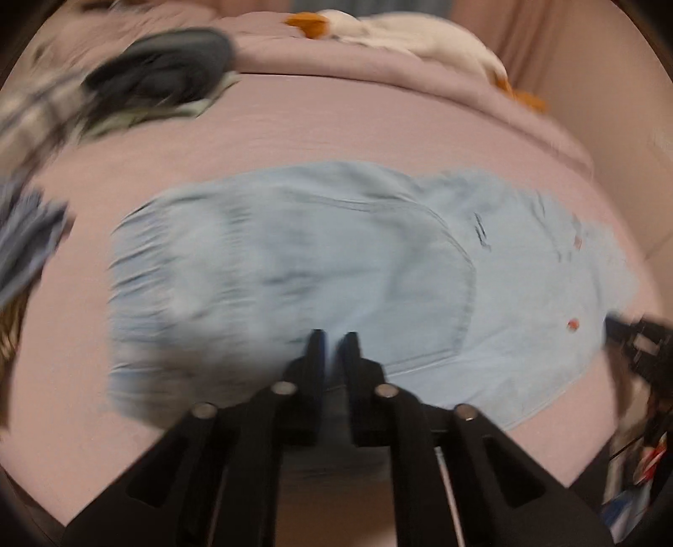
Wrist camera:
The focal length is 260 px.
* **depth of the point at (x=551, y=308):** 17.9 cm
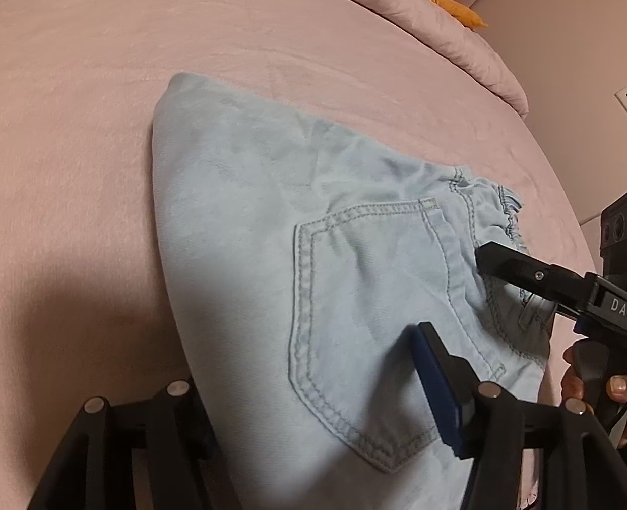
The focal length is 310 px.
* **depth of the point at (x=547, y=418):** 5.7 cm
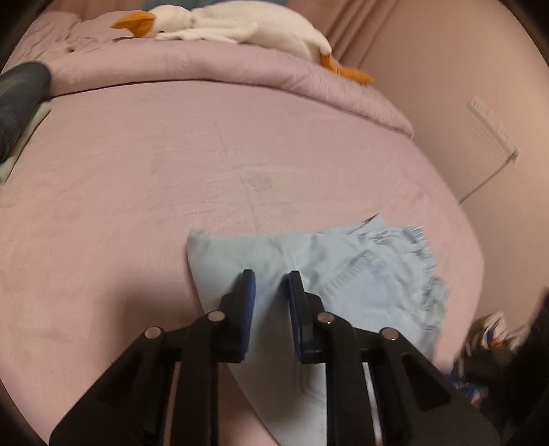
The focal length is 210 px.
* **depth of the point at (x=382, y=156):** 44.5 cm
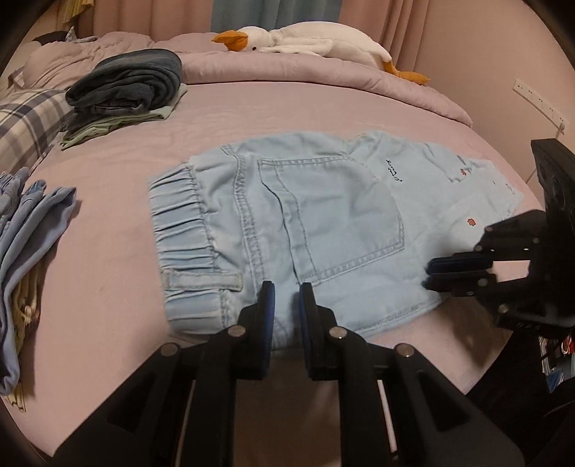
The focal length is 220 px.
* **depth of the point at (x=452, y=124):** 58.3 cm
